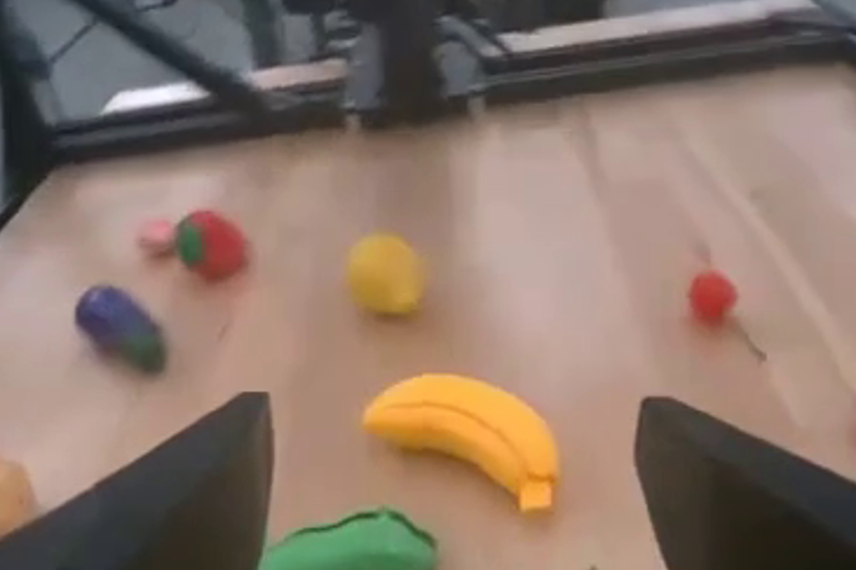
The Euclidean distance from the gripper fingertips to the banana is 22.7 centimetres.
